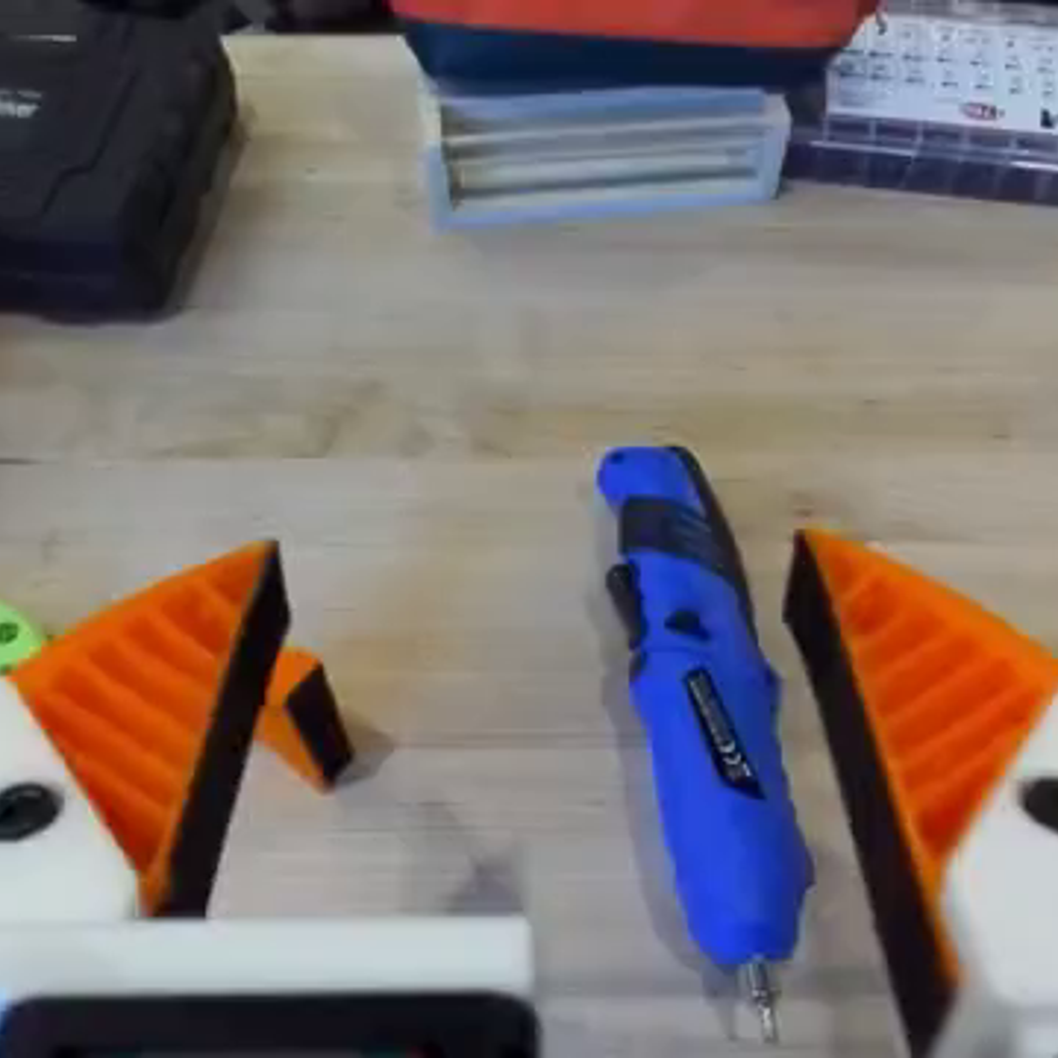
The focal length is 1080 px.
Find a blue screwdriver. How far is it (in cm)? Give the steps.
Position in the image: (703, 680)
Endpoints: (648, 447), (775, 991)
Size in the image = sqrt((775 - 648)**2 + (991 - 447)**2) = 559 px
Real size ~ 21.0 cm
Distance = focal length * real size / size in the image = 1080 * 21.0 / 559 = 40.6 cm
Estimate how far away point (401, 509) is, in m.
0.47
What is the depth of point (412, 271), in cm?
54.8
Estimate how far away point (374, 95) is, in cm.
62.1
